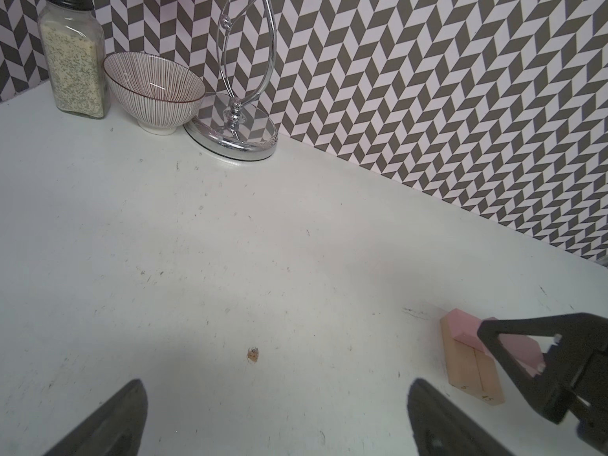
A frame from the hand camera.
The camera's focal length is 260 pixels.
**Quick check: width of the striped bowl (centimeters)?**
11.8cm.

**Quick one: the striped bowl or the spice jar, which is farther out from the camera?**
The striped bowl.

**Tell me how far it is between the striped bowl at pixel <157, 90> and the spice jar at pixel <68, 24>. In centimeters, please.**
11.8cm.

